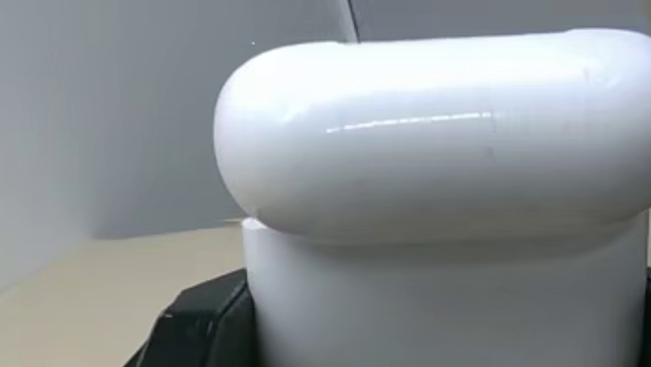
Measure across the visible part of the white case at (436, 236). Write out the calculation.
Real span ≈ 4.7 cm
Opposite edges: (245, 246), (646, 226)
Span in pixels = √((646 - 245)² + (246 - 226)²) = 401 px
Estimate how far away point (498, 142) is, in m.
0.072
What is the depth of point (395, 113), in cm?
7.2
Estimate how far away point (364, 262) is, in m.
0.083
